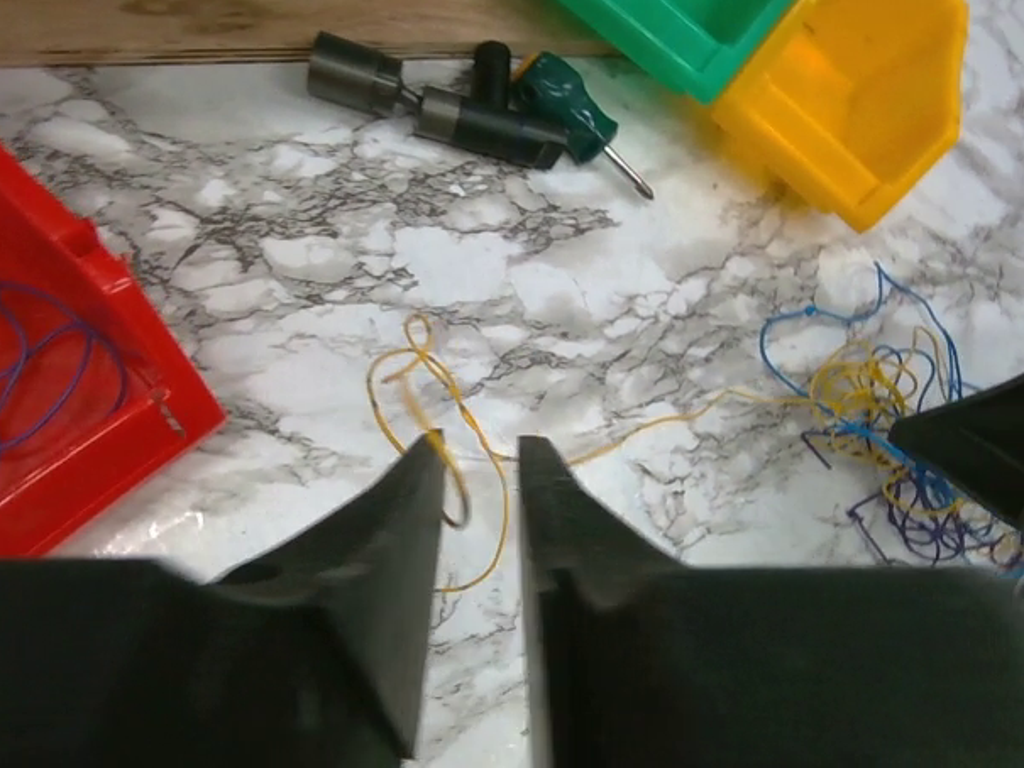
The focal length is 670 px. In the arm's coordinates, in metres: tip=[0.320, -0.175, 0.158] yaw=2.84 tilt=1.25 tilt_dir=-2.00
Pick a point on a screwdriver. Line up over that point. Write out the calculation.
Screwdriver: at (549, 90)
Spot straight below the gripper: (373, 526)
Error right in the picture ≈ 0.066 m
Error up in the picture ≈ 0.214 m
Picture right, in the arm's axes = (cos(yaw), sin(yaw)) = (cos(2.84), sin(2.84)) = (-0.955, 0.297)
Picture up, in the arm's axes = (-sin(yaw), cos(yaw)) = (-0.297, -0.955)
Move = error right × picture right + error up × picture up = 0.066 × (-0.955, 0.297) + 0.214 × (-0.297, -0.955) = (-0.127, -0.185) m
Target = tip + move = (0.320, -0.175) + (-0.127, -0.185) = (0.193, -0.360) m
Distance to move = √((-0.127)² + (-0.185)²) = 0.224 m
Already lined up (within 0.02 m)? 0.224 ≥ 0.02, so no
